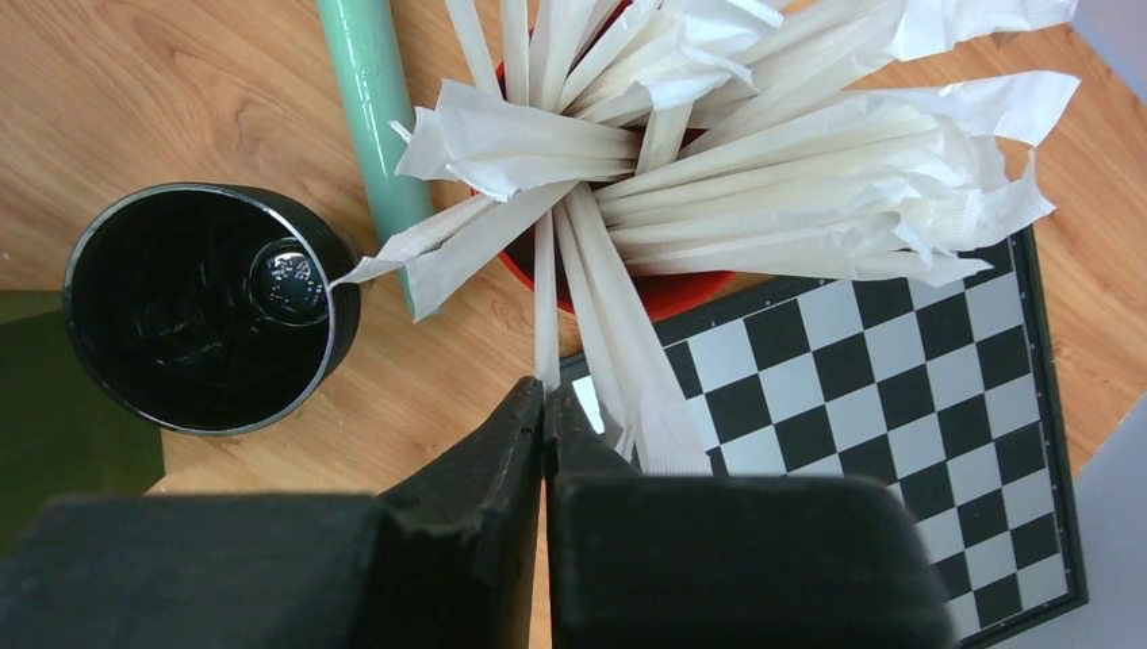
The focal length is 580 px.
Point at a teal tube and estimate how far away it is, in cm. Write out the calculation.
Position in the image: (368, 93)
Opposite edges: (348, 122), (411, 106)
Span in the image = sqrt((411 - 348)^2 + (122 - 106)^2) = 65 px
Physical span ≈ 3.2 cm
Depth = focal length * physical span / span in the image = 580 * 3.2 / 65 = 28.6 cm
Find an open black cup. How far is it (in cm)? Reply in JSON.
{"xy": [203, 308], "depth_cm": 25.4}
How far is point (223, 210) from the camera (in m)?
0.23
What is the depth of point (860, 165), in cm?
12.8
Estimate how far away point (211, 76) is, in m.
0.30
